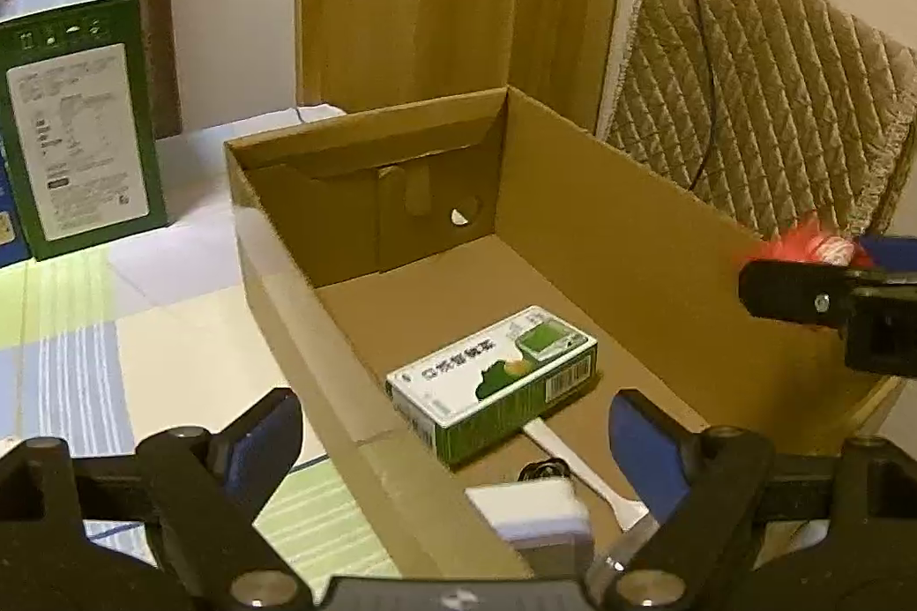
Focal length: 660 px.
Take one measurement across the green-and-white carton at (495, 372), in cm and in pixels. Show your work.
Physical span ≈ 6.1 cm
Endpoints: (475, 333), (522, 425)
Span in the image = √((522 - 475)² + (425 - 333)²) = 103 px
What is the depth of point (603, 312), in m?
0.445
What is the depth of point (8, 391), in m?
0.350
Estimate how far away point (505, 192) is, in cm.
50.8
